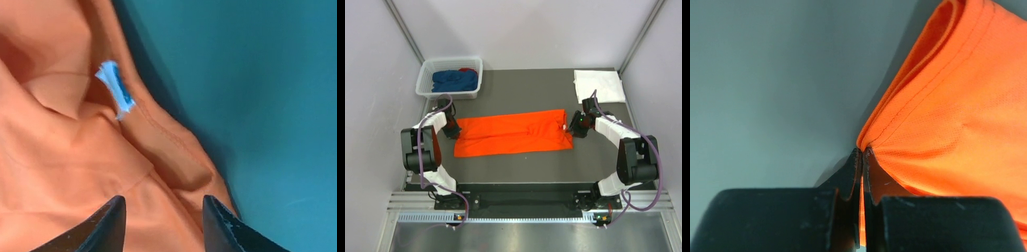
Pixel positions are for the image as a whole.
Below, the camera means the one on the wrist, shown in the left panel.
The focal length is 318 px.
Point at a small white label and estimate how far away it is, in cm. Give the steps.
Position in the image: (115, 89)
Opposite edges: (102, 62), (127, 113)
Size in the image = √((127 - 102)² + (113 - 62)²) = 57 px
Real size ≈ 2.9 cm
Distance = focal length × real size / size in the image = 318 × 2.9 / 57 = 16.2 cm
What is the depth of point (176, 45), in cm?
14.5
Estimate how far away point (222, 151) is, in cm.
16.5
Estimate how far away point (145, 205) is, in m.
0.181
